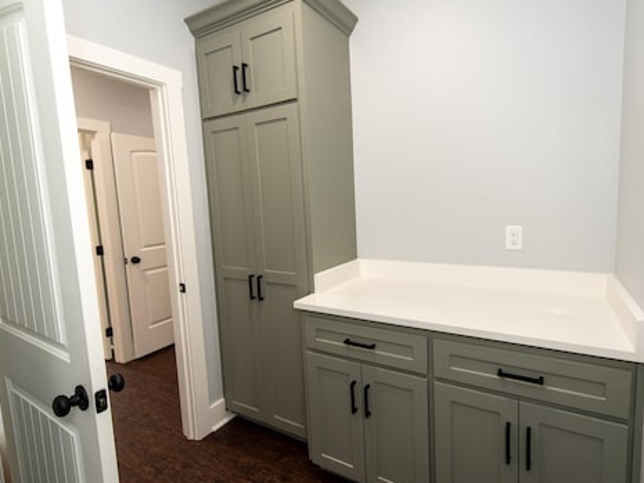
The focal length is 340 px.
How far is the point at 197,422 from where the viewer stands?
2.15 m

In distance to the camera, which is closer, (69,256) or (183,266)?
(69,256)

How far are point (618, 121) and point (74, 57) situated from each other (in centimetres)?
245

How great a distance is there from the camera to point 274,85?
5.88 feet

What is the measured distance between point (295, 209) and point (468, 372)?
1119 millimetres

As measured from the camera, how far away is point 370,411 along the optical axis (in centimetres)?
155

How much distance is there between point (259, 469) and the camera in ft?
6.13

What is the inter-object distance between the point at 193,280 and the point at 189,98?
3.62 feet

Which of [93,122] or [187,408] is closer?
[187,408]

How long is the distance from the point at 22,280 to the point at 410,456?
5.17 feet

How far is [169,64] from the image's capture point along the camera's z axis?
1.99 metres

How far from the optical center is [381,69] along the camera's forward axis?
1969 mm

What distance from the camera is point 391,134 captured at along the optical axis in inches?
78.1

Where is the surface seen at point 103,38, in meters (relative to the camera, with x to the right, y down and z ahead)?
(-1.06, -1.00, 1.71)

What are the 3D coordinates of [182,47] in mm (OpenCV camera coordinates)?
(-822, -1157, 2045)

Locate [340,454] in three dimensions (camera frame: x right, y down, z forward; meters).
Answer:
(0.10, 1.04, 1.67)

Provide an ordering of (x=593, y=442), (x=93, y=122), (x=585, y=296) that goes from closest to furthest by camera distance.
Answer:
(x=593, y=442)
(x=585, y=296)
(x=93, y=122)

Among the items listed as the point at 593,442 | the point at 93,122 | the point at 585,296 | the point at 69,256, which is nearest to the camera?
the point at 69,256

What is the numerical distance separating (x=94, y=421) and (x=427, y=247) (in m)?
1.64

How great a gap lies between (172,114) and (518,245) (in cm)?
204

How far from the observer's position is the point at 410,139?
1923 millimetres

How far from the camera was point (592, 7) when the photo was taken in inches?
54.7

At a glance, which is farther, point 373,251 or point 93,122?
point 93,122
